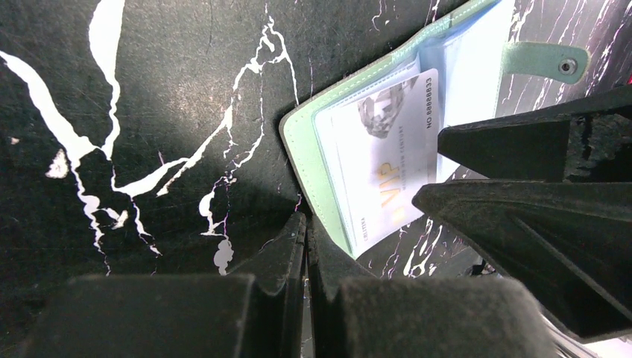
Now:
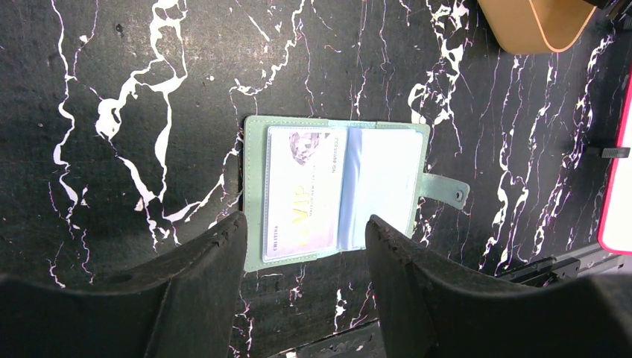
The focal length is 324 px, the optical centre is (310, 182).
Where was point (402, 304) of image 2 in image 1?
on the gripper
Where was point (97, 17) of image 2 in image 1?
out of view
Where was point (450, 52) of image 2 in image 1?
out of view
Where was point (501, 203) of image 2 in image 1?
hidden
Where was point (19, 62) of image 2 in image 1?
out of view
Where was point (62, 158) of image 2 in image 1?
out of view
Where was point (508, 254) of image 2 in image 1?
hidden
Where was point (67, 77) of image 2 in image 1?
out of view
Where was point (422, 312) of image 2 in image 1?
on the gripper
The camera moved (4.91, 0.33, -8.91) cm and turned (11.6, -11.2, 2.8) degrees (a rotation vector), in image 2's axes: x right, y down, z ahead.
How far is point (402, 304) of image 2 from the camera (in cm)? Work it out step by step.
In image 1: it moves with the camera, so can't triangulate
Depth ≈ 9.0 cm
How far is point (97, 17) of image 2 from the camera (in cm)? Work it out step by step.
In image 1: out of view, so can't triangulate
Depth ≈ 15.3 cm
